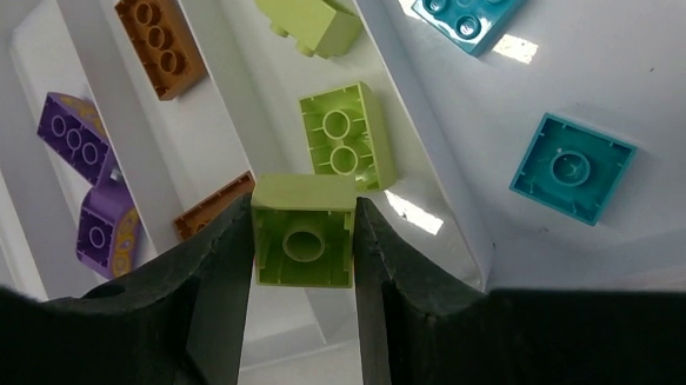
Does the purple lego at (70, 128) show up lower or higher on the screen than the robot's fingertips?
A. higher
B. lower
A
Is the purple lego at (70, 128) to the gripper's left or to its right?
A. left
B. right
A
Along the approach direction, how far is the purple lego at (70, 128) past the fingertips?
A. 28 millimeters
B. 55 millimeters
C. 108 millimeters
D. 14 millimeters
C
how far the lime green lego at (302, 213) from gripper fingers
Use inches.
0.3 inches
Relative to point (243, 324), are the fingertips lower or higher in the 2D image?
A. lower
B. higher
B
